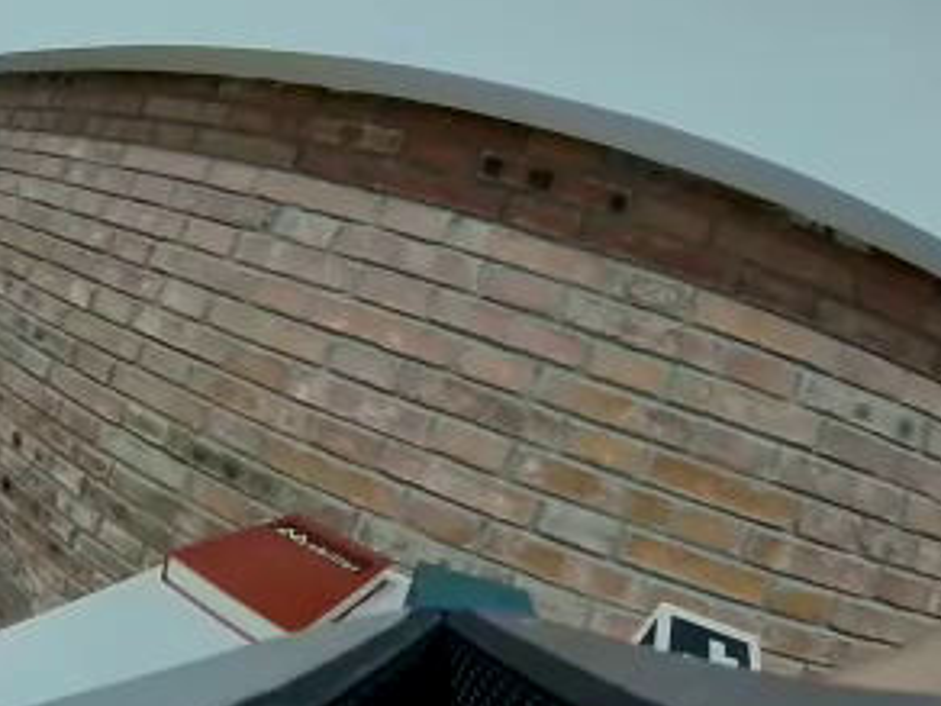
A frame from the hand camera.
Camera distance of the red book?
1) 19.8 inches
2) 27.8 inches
1
